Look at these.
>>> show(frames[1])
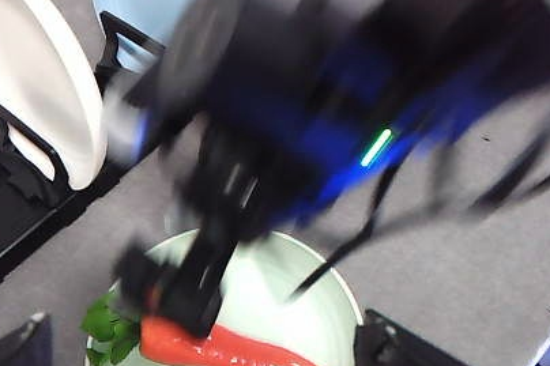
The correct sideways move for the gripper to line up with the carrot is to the left.
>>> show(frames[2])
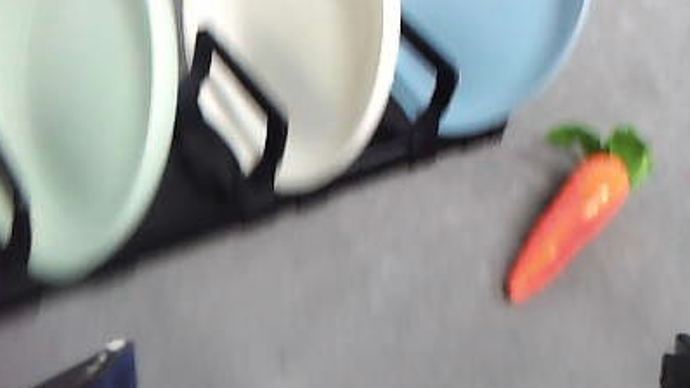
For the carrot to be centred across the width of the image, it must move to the left.
